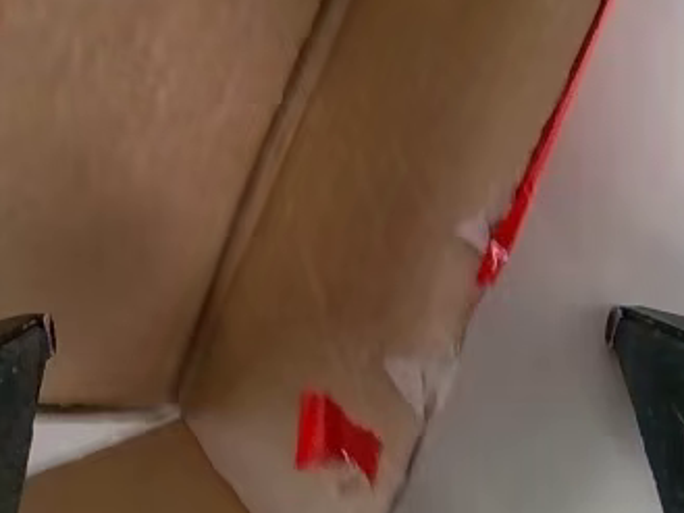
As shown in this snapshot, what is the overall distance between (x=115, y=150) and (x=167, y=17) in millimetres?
19

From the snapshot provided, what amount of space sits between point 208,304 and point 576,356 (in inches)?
2.54

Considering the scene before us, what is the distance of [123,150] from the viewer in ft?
0.367

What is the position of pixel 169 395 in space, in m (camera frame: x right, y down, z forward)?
(-0.032, 0.025, 0.146)

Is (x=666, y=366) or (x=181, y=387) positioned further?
(x=181, y=387)

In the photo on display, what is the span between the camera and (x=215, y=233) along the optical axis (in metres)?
0.135

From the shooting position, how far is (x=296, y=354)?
0.402 feet

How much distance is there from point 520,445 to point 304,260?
0.042 metres

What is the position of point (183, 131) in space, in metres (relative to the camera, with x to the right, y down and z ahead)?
(-0.023, -0.018, 0.118)

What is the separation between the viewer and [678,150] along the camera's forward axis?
0.102 metres

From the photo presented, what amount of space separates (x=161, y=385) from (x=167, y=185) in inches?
1.60

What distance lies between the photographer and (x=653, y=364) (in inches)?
3.61

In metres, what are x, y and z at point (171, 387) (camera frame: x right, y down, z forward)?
(-0.031, 0.024, 0.146)

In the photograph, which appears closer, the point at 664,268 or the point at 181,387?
the point at 664,268

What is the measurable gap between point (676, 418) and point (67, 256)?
0.265 ft

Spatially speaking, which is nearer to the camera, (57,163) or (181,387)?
(57,163)

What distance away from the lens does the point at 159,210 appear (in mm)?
124

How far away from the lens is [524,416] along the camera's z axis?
10.5 centimetres

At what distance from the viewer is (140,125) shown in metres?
0.112

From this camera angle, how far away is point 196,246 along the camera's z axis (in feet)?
0.436

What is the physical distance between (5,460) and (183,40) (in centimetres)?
5.9
